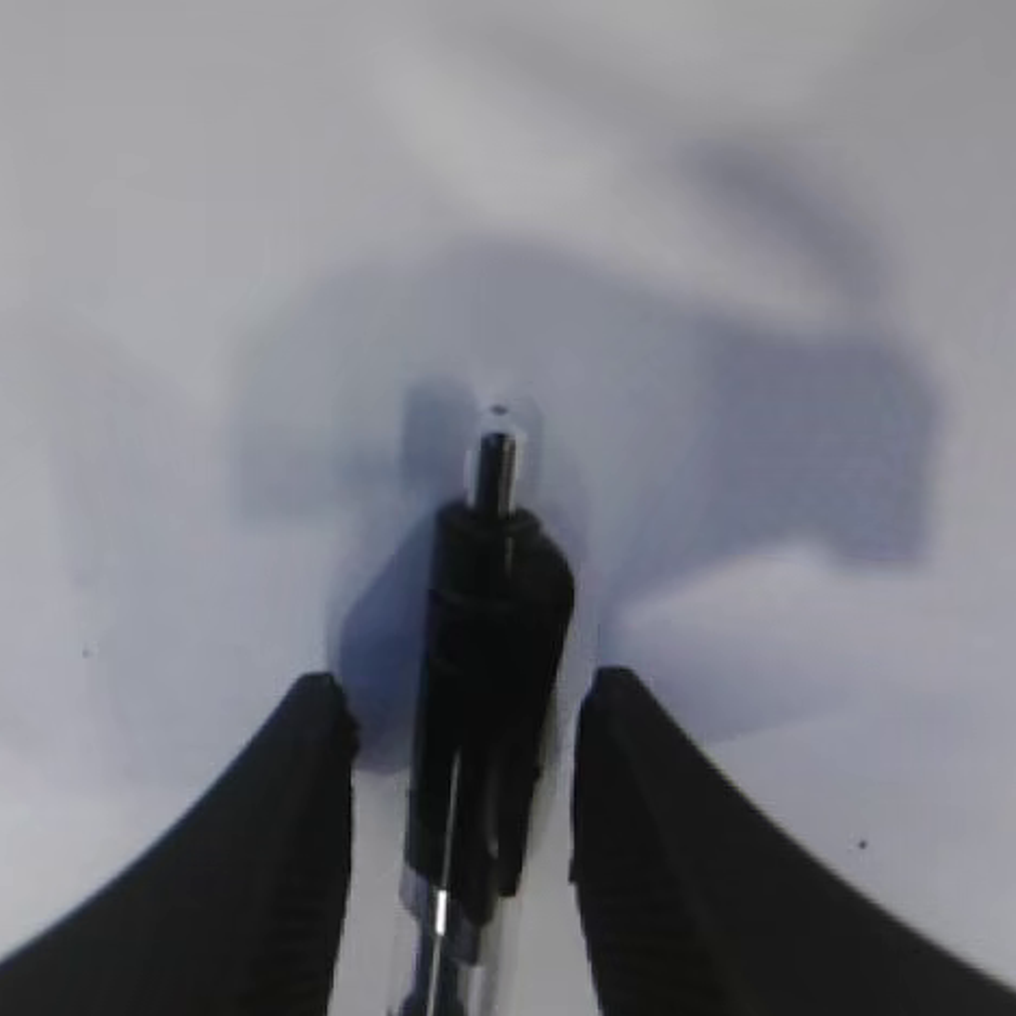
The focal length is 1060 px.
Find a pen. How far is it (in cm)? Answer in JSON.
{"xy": [499, 607], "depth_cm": 11.2}
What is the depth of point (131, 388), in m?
0.115
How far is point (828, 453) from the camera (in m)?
0.118
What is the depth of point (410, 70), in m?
0.105
